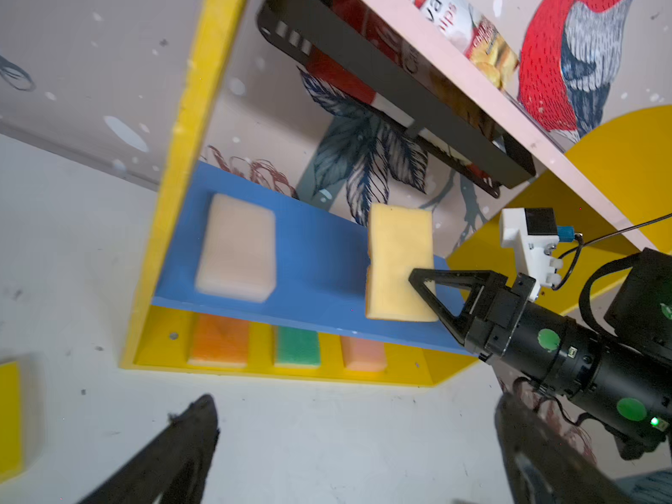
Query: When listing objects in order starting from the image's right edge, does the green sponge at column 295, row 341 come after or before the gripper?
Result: after
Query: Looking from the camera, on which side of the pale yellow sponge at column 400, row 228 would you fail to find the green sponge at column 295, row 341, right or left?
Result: right
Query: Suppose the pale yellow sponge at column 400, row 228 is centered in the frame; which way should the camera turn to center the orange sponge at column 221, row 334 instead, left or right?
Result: left
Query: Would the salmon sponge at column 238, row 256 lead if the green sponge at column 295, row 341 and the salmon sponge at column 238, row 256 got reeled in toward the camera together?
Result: yes
